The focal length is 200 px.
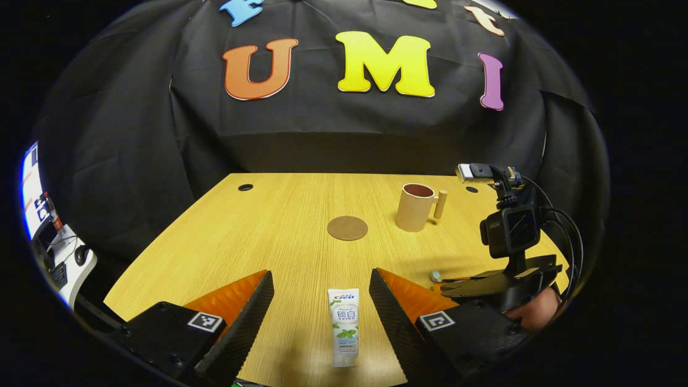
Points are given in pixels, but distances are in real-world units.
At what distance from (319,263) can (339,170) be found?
0.457 m

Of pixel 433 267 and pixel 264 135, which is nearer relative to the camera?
pixel 433 267

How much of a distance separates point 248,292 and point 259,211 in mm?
405

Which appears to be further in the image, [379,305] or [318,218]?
[318,218]

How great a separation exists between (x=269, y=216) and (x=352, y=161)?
14.91 inches

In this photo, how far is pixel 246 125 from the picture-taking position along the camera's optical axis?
615mm

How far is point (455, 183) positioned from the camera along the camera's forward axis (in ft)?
2.170

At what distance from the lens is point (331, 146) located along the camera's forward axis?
67.1 centimetres

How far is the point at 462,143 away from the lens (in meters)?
0.657

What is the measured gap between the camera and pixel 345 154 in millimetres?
688

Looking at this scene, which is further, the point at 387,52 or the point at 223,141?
the point at 223,141

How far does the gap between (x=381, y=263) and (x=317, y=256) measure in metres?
0.119

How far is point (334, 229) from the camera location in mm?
417

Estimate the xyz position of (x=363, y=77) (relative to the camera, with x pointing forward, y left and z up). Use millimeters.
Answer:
(567, -76, 448)

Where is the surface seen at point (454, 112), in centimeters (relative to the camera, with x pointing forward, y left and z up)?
(60.4, -42.4, 34.1)

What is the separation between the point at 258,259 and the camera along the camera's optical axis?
32.3 centimetres

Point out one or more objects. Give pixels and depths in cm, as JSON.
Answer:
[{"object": "cup", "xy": [416, 207], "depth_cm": 38.8}, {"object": "white toothpaste tube", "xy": [344, 327], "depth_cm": 21.2}]

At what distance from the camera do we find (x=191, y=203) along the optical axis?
694mm
